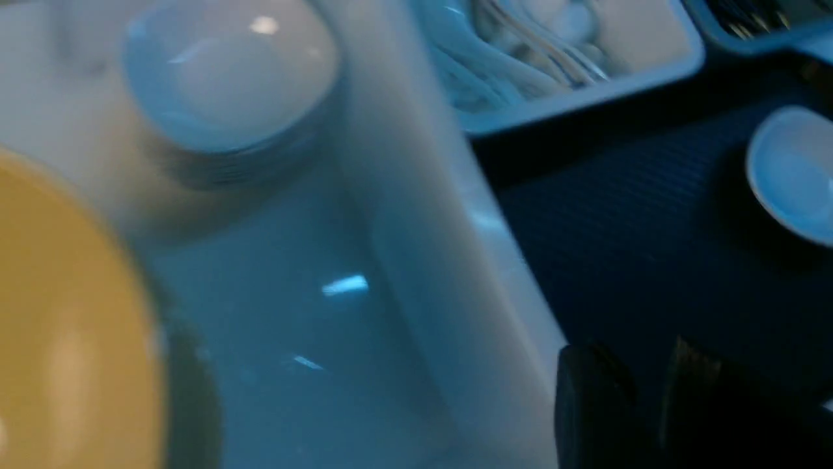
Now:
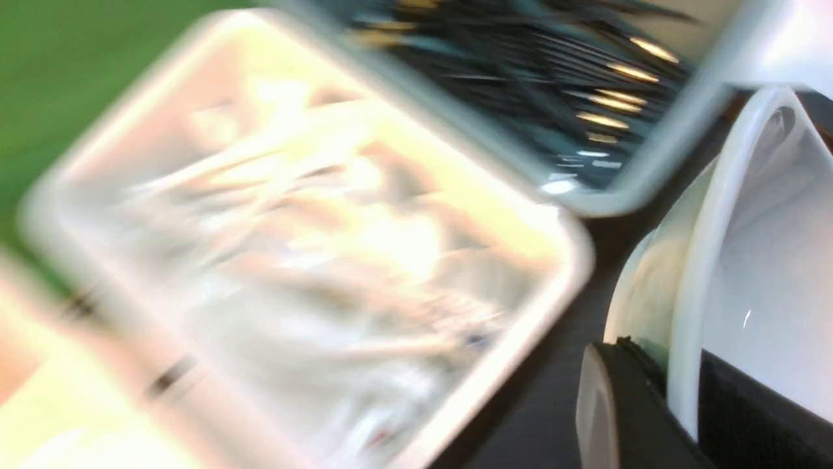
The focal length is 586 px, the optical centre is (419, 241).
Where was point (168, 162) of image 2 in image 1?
out of view
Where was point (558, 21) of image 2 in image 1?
out of view
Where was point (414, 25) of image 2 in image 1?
out of view
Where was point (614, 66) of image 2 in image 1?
out of view
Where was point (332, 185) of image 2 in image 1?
out of view
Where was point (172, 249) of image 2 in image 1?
out of view
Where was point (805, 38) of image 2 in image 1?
out of view
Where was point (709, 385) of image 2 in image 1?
on the gripper
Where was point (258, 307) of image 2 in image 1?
out of view
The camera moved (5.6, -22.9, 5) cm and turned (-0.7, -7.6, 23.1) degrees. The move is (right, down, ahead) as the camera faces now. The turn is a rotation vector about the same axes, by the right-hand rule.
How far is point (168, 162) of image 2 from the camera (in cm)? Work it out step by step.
Match in image 1: out of view, so can't triangulate
Depth ≈ 43.5 cm
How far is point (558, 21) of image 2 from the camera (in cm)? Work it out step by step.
Match in image 1: out of view, so can't triangulate
Depth ≈ 48.6 cm
